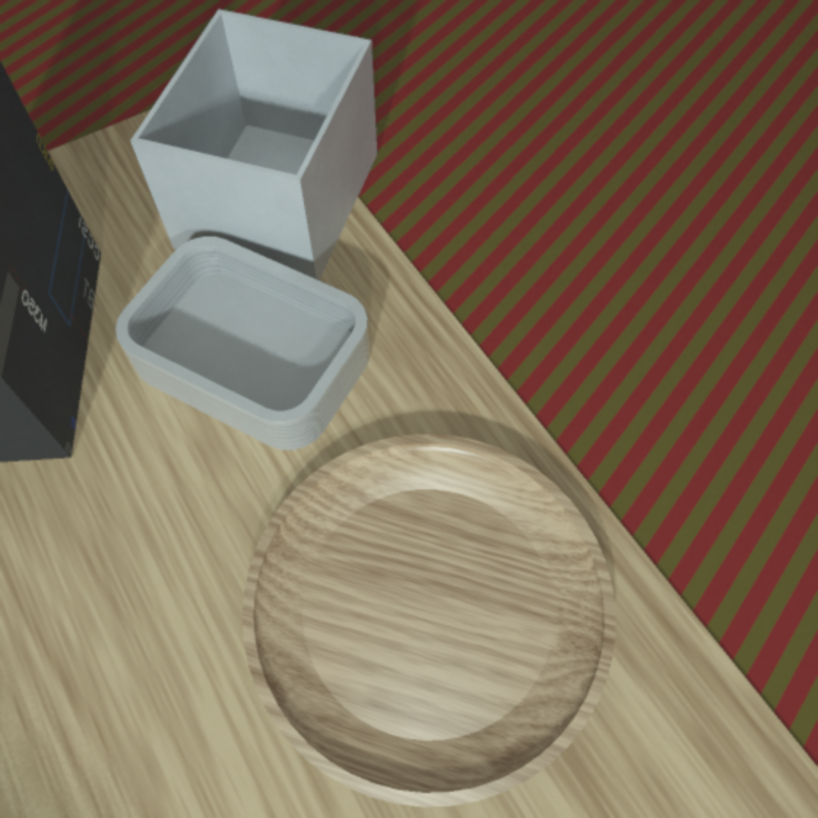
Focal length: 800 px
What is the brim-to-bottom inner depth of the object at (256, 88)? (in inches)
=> 2.5 inches.
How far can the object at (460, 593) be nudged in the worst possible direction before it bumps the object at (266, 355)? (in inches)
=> 0.6 inches.
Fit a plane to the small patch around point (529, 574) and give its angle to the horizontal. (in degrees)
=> 0 degrees.
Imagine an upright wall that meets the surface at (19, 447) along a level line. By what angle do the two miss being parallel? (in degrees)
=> 0 degrees.
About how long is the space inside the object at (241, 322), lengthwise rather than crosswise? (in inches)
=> 3.4 inches.
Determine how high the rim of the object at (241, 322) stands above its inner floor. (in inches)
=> 0.8 inches.
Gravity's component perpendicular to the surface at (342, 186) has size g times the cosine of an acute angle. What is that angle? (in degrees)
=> 90 degrees.
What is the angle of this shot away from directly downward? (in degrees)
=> 29 degrees.
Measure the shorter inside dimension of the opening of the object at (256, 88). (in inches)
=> 2.7 inches.
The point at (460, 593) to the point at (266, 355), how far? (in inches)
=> 5.2 inches.
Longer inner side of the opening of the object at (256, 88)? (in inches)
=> 3.3 inches.
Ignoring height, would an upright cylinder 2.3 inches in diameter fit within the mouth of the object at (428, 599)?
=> Yep.
